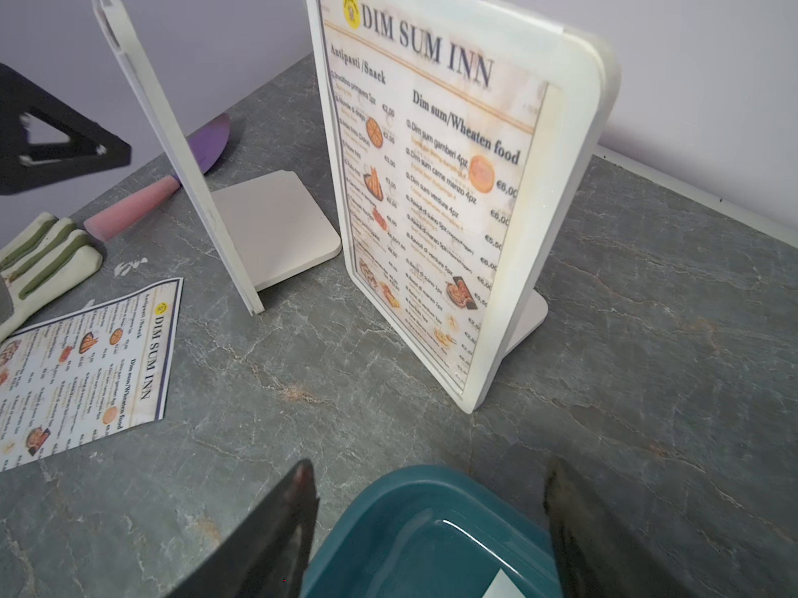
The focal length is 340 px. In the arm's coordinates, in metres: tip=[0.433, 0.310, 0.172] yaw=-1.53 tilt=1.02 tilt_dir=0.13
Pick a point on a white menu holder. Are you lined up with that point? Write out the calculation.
White menu holder: at (467, 94)
Where the gripper would land if it went straight down: (453, 495)
Gap right in the image ≈ 0.018 m
Gap up in the image ≈ 0.115 m
Image right, in the arm's axes = (cos(yaw), sin(yaw)) = (cos(-1.53), sin(-1.53)) = (0.041, -0.999)
Image up, in the arm's axes = (-sin(yaw), cos(yaw)) = (0.999, 0.041)
Move = gap right · image right + gap up · image up = 0.018 · (0.041, -0.999) + 0.115 · (0.999, 0.041) = (0.116, -0.013) m
Target = tip + move = (0.433, 0.310) + (0.116, -0.013) = (0.549, 0.297) m
Length of the move = √(0.116² + (-0.013)²) = 0.117 m
Lined up (within 0.02 m)? 0.117 ≥ 0.02, so no
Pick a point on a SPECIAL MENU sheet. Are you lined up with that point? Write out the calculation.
SPECIAL MENU sheet: at (71, 382)
Where the gripper would land if it went straight down: (453, 495)
Gap right in the image ≈ -0.361 m
Gap up in the image ≈ 0.086 m
Image right, in the arm's axes = (cos(yaw), sin(yaw)) = (cos(-1.53), sin(-1.53)) = (0.041, -0.999)
Image up, in the arm's axes = (-sin(yaw), cos(yaw)) = (0.999, 0.041)
Move = gap right · image right + gap up · image up = -0.361 · (0.041, -0.999) + 0.086 · (0.999, 0.041) = (0.071, 0.364) m
Target = tip + move = (0.433, 0.310) + (0.071, 0.364) = (0.504, 0.674) m
Length of the move = √(0.071² + 0.364²) = 0.371 m
Lined up (within 0.02 m)? 0.371 ≥ 0.02, so no
